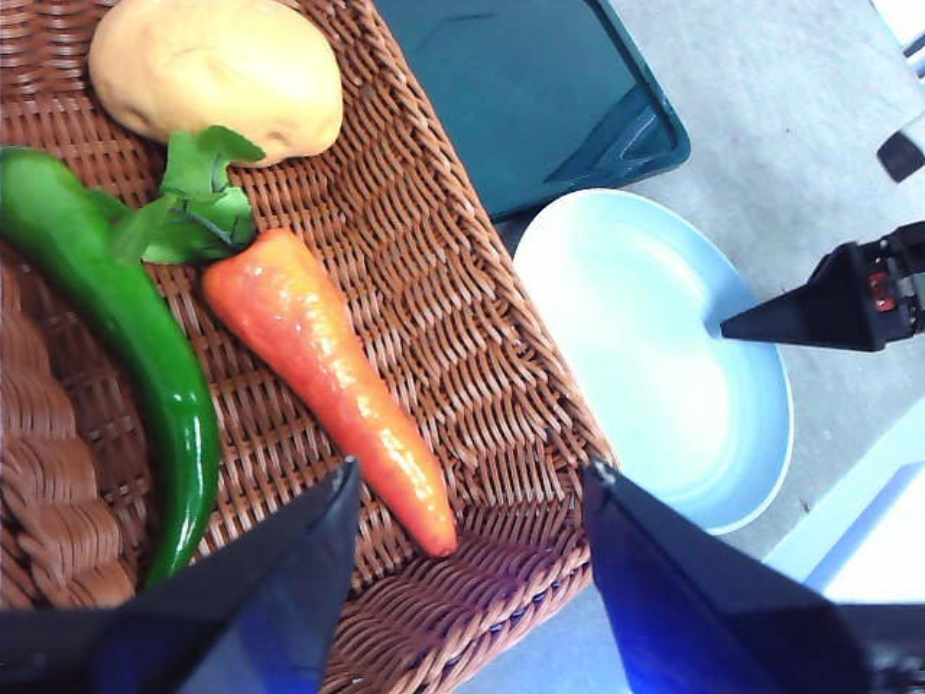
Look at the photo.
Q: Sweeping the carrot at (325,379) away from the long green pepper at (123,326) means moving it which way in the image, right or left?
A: right
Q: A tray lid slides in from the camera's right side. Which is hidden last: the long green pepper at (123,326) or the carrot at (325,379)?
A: the long green pepper
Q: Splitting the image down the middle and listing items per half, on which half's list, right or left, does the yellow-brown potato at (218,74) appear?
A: left
